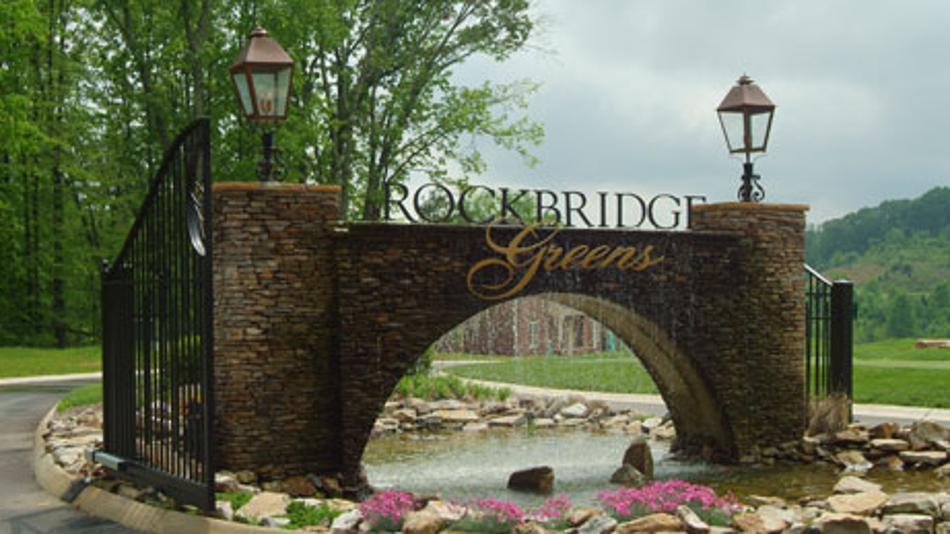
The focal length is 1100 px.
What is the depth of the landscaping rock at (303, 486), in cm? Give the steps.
Opposite edges: (284, 486), (316, 486)
True size ≈ 33.8 cm
Size in the image = 316 - 284 = 32 px
Depth = focal length * true size / size in the image = 1100 * 33.8 / 32 = 1161.9 cm
